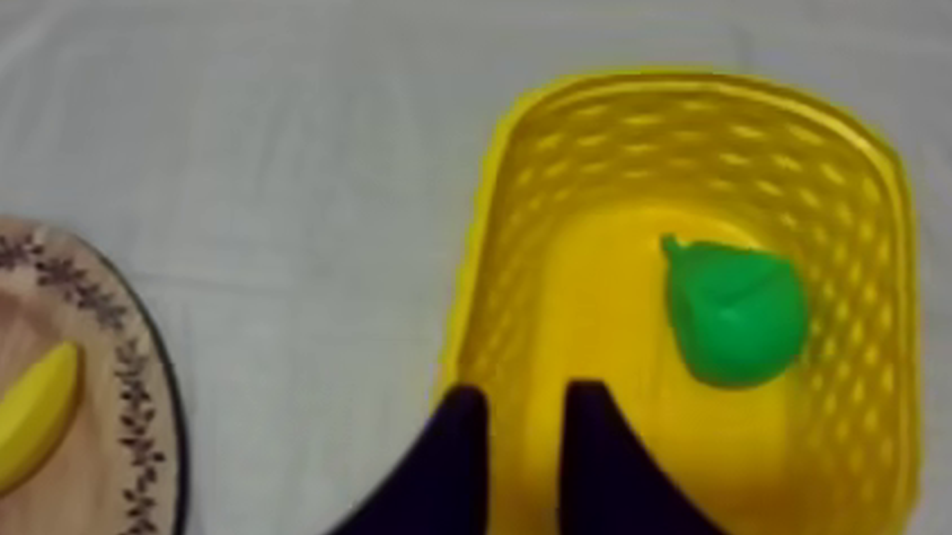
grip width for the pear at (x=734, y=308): 6.3 cm
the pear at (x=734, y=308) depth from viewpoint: 37.3 cm
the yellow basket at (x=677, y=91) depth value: 37.1 cm
